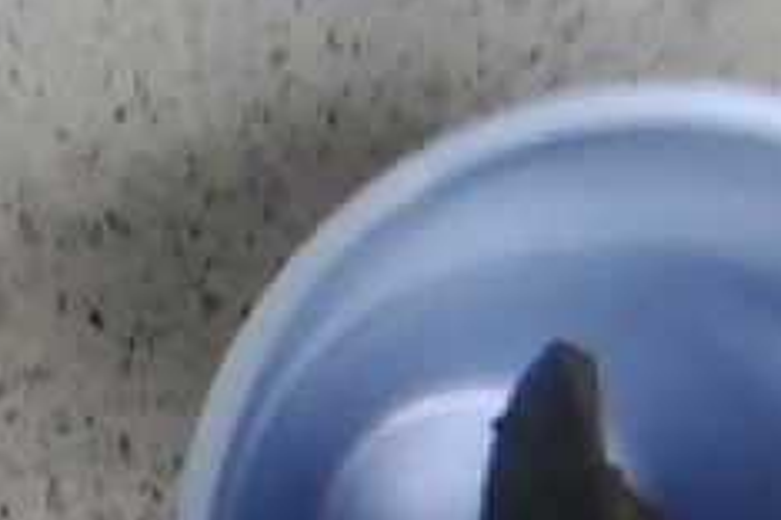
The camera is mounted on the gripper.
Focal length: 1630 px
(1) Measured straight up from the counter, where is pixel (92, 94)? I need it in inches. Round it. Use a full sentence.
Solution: Measured up from the counter, pixel (92, 94) is at 0 inches.
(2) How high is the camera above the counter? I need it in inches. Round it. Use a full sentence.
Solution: The lens's height over the counter is 9 inches.
